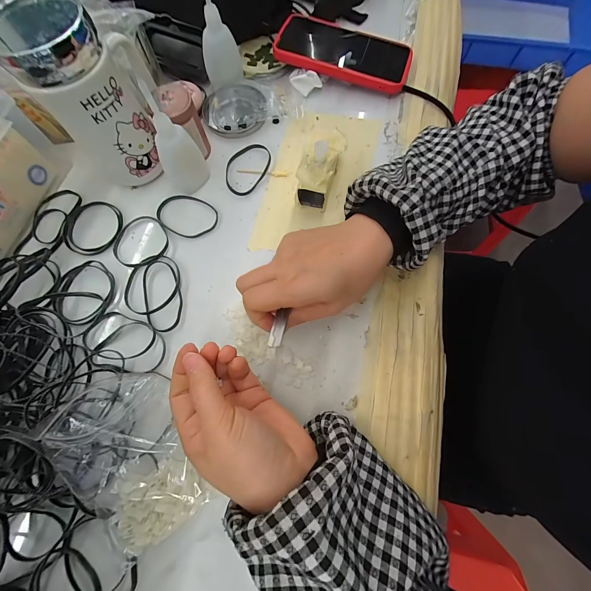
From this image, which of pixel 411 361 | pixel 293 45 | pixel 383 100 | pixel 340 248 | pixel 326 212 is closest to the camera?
pixel 340 248

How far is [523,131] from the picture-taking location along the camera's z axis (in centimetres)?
24.0

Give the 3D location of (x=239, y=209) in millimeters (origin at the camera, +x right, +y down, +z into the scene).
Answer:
(-62, -96, 313)

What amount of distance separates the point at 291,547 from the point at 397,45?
0.523 metres

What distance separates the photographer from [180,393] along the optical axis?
0.212m

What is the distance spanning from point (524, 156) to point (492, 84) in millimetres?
981

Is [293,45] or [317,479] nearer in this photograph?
[317,479]

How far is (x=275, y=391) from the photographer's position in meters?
0.253

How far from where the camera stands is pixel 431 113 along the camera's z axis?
34.5 centimetres

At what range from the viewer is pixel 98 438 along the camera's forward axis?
22.6cm

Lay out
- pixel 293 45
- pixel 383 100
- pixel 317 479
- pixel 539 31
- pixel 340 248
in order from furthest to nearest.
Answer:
pixel 539 31, pixel 293 45, pixel 383 100, pixel 340 248, pixel 317 479

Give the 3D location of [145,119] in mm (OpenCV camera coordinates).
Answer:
(-150, -176, 281)

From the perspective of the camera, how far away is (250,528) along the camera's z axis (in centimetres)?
14.6

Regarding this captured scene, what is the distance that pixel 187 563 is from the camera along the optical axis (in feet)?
0.710

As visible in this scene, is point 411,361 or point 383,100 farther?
point 383,100

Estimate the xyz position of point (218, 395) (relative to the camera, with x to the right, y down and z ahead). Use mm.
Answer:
(-50, 65, 184)

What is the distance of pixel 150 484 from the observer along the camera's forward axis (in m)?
0.224

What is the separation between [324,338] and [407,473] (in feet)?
0.413

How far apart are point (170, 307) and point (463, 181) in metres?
0.292

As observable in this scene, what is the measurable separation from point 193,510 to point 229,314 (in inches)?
6.36

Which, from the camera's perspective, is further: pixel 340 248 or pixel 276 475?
pixel 340 248

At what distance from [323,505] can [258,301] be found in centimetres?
13.8

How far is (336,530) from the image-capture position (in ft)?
0.492
